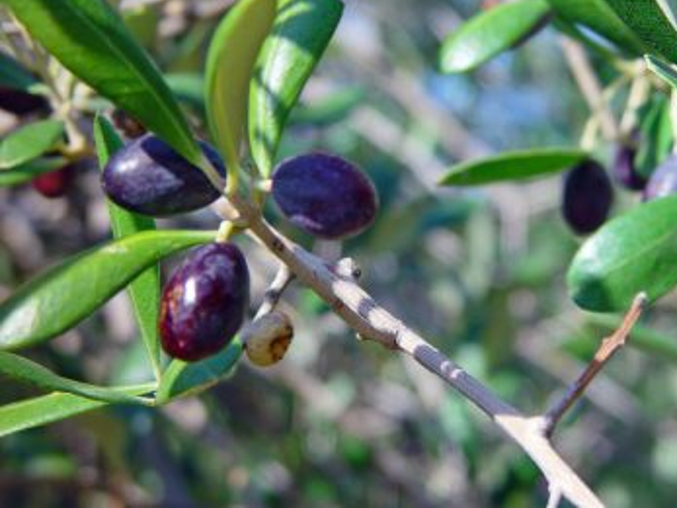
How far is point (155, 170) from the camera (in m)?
0.27
